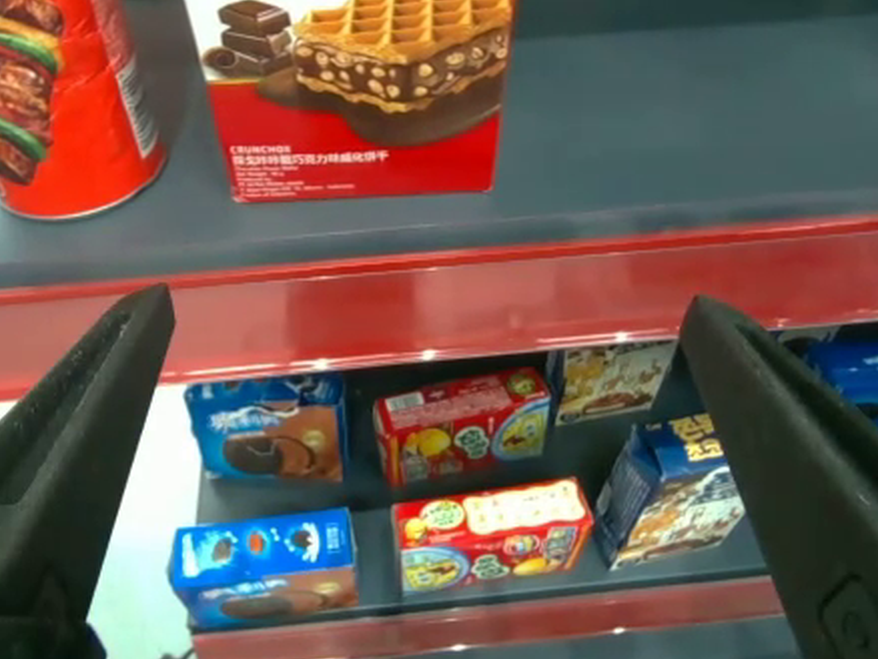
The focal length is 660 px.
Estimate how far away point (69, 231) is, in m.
0.234
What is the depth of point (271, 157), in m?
0.223
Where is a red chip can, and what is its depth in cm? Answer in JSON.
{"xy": [21, 49], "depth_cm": 19.7}
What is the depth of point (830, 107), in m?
0.269
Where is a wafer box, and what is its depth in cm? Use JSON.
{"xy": [355, 69], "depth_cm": 20.1}
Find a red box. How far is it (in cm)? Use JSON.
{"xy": [498, 533], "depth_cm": 48.0}
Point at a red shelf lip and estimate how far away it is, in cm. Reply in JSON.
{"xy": [452, 303], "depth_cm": 22.7}
